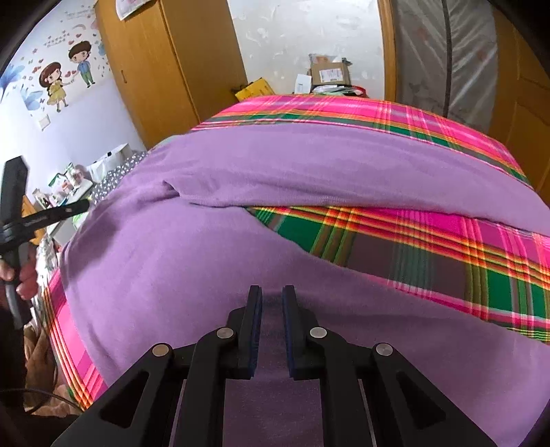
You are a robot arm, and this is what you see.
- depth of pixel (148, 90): 860 mm
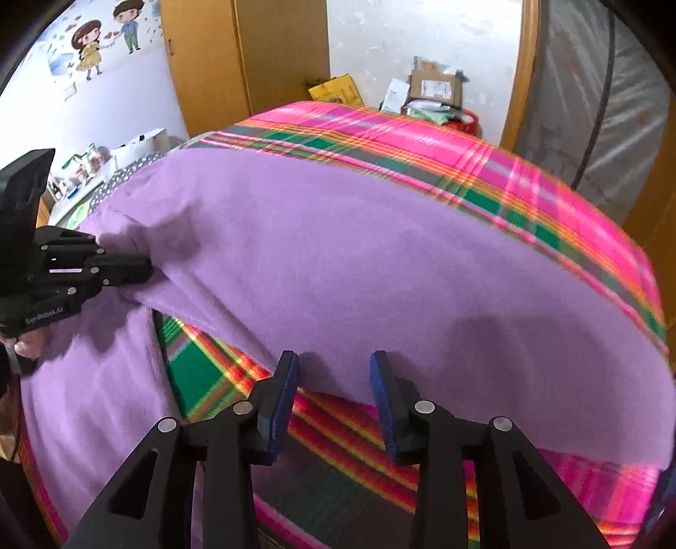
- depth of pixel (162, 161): 307 mm
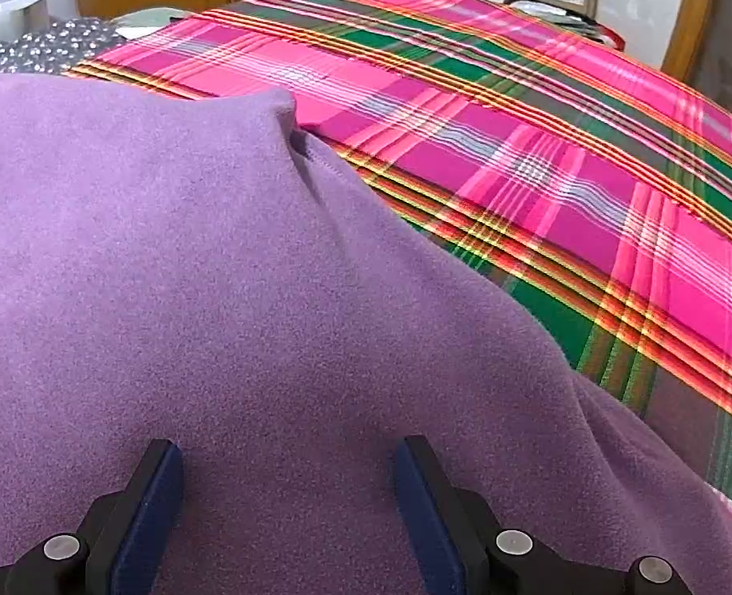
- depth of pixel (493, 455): 114 mm
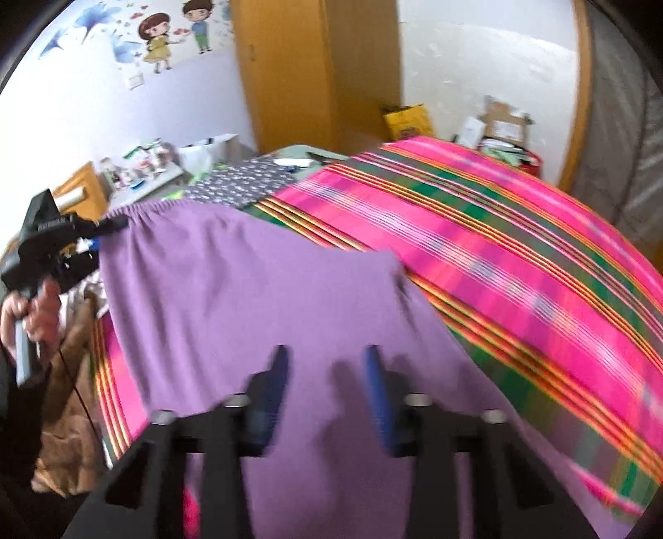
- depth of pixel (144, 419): 145 mm
